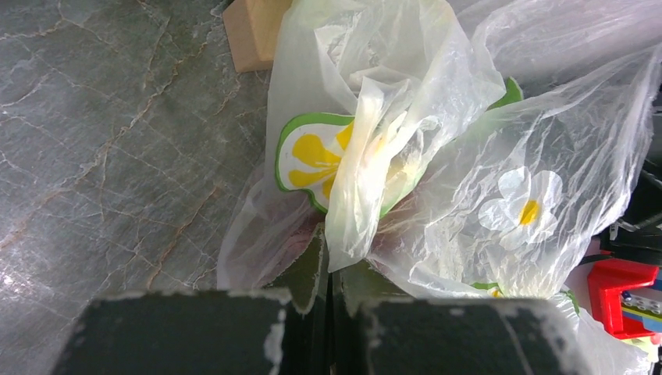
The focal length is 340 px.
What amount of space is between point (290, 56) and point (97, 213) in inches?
4.17

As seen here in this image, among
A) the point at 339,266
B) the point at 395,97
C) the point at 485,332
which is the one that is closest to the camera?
the point at 485,332

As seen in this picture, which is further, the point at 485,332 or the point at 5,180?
the point at 5,180

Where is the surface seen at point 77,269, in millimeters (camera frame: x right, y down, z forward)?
(-109, 34, 141)

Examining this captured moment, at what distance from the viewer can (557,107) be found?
0.523 ft

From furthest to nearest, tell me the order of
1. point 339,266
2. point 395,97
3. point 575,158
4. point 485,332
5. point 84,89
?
point 575,158 → point 84,89 → point 395,97 → point 339,266 → point 485,332

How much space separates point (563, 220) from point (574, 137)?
4.0 cm

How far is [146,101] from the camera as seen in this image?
0.500ft

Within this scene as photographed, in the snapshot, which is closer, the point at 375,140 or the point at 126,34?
the point at 375,140

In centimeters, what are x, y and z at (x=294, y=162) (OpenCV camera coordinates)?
(-1.6, -1.0, 13.0)

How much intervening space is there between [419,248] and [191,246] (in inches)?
4.37

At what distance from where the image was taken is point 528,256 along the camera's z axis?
6.28 inches

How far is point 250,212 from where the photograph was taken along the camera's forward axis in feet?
0.61

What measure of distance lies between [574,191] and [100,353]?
188 millimetres

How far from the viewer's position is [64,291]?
13.9cm

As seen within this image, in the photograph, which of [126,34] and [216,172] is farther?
[216,172]

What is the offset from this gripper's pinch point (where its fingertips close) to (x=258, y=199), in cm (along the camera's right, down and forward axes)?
(-4.1, -1.2, 3.8)

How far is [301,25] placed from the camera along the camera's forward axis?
0.427ft

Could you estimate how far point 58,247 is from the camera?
13.7 centimetres

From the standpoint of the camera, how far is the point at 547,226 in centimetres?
16.0

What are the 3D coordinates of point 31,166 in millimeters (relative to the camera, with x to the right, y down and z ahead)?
(-118, -9, 130)

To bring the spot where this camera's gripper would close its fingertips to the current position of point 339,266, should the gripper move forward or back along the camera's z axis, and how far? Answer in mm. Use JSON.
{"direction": "back", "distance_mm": 53}

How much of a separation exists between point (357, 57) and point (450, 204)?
73 mm

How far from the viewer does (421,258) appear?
0.14 meters

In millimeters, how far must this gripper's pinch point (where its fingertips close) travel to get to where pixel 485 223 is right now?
70

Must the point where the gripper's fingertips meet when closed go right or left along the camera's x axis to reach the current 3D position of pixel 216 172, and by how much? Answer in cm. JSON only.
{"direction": "left", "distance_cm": 6.0}
